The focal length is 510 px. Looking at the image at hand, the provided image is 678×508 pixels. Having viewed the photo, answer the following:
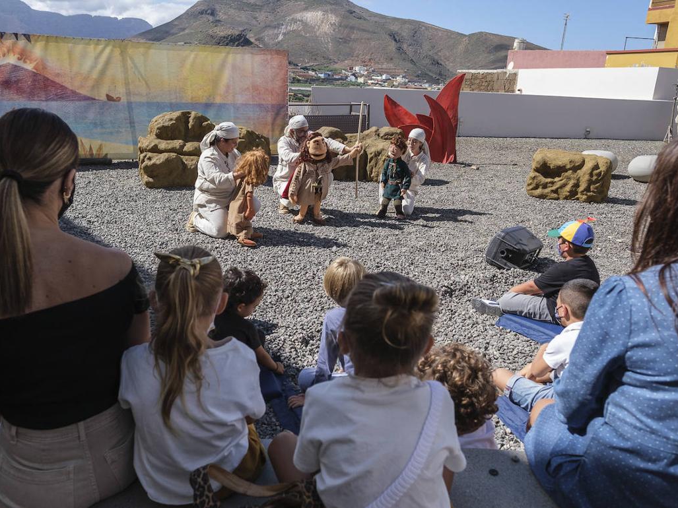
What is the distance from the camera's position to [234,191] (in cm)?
579

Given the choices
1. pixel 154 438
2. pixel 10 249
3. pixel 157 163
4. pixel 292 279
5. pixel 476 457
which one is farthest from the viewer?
pixel 157 163

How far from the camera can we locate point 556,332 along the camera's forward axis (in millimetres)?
3854

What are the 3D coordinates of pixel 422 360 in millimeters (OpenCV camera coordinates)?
(342, 440, 2132)

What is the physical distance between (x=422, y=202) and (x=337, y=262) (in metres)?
5.37

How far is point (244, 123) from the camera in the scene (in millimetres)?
11289

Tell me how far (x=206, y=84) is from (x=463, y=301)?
8.50 m

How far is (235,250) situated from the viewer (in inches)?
215

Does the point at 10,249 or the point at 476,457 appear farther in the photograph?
the point at 476,457

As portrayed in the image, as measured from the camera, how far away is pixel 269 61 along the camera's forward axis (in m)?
11.3

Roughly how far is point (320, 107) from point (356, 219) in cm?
1111

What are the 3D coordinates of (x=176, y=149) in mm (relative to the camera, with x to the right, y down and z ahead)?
(-2720, -1752, 8437)

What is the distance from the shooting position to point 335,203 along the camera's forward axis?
7732mm

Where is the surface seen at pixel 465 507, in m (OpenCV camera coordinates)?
(0.45, 0.89, 1.83)

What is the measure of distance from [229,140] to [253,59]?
632 cm

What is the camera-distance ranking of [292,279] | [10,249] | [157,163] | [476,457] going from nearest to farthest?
[10,249] < [476,457] < [292,279] < [157,163]

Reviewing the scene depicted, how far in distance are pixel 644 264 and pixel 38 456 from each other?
1.85 meters

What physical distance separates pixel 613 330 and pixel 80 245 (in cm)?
153

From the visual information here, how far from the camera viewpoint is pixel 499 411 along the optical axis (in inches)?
116

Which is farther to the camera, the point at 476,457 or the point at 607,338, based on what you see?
the point at 476,457

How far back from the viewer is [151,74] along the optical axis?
10.3 m

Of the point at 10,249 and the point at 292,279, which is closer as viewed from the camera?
the point at 10,249

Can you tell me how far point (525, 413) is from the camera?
2873mm
